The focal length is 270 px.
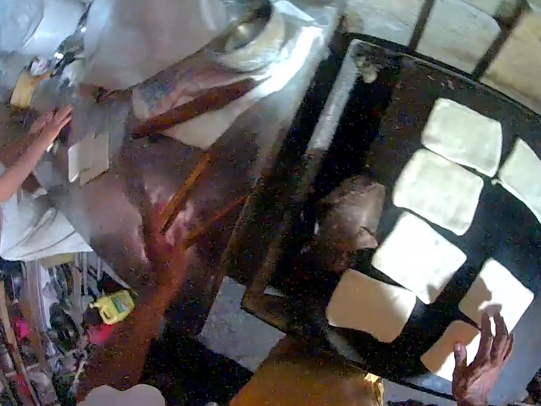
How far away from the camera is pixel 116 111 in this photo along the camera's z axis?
23.92 inches

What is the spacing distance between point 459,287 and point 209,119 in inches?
22.20

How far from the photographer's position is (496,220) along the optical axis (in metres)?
0.367

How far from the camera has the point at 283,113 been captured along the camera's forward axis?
0.479 m

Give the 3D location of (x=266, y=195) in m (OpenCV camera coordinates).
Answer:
(-0.008, -0.014, 0.502)

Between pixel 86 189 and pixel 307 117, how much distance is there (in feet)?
2.173

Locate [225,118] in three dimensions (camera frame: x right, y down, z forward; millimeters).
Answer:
(-85, -160, 493)

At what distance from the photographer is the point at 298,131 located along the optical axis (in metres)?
0.504

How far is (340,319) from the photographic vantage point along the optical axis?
458 millimetres

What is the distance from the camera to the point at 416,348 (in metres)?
0.397

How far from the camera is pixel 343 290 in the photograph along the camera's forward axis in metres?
0.464

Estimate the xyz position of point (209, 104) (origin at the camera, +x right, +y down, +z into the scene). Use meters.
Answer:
(-0.120, -0.191, 0.500)

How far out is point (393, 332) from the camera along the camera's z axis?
0.416 meters

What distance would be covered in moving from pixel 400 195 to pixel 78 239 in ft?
3.286

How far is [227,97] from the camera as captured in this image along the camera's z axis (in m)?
0.488
